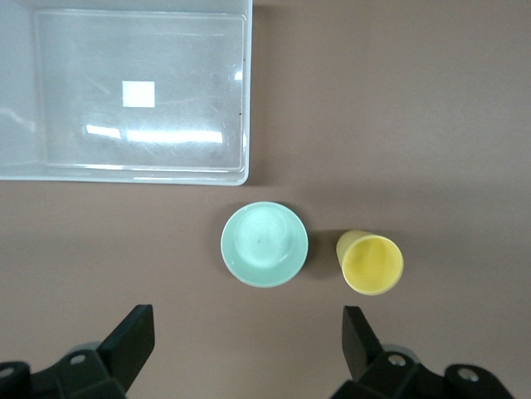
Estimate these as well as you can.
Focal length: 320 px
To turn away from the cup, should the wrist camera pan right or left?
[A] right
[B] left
[B] left
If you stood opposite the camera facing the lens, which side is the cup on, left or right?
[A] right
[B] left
[B] left
